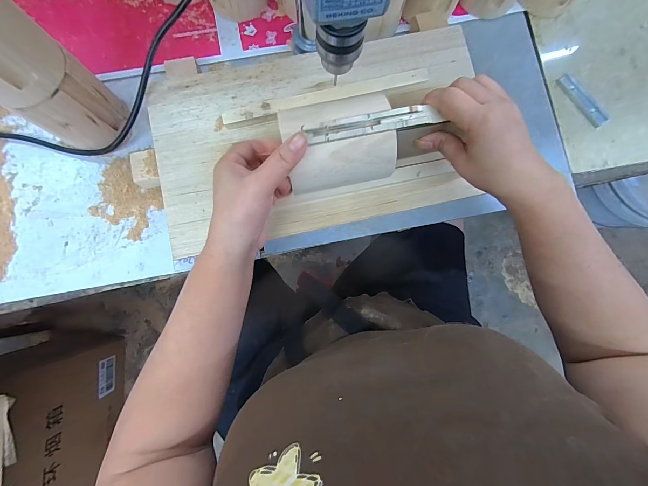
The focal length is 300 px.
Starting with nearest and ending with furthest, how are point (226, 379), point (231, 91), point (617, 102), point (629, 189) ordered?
point (226, 379) → point (231, 91) → point (617, 102) → point (629, 189)

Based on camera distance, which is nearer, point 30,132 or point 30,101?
point 30,101

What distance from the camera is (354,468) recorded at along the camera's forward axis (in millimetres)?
145

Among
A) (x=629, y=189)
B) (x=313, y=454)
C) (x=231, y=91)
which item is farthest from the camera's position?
(x=629, y=189)

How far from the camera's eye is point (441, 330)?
238mm

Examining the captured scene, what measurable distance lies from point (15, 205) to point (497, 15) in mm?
653

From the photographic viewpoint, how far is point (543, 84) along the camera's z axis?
396 millimetres

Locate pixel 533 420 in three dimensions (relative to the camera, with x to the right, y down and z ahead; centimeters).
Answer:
(11.4, 9.7, 16.4)

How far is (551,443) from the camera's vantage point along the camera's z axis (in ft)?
0.503

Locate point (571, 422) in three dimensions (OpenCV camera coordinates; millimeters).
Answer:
(135, 98, 164)

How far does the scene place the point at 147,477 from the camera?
0.207 metres

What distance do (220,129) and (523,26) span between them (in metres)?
0.425

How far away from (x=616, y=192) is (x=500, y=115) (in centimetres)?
74.9

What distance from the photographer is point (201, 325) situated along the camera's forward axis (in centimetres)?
23.6

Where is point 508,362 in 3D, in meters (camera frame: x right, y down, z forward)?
(0.123, 0.079, 0.200)

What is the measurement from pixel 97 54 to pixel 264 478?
1.657 ft

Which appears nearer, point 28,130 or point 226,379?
point 226,379

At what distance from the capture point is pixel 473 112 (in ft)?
0.783

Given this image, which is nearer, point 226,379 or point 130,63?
point 226,379

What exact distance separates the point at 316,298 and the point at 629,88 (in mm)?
493

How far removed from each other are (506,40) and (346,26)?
33.7 centimetres

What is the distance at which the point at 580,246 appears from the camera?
24.4cm

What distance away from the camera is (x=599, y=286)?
0.800 feet
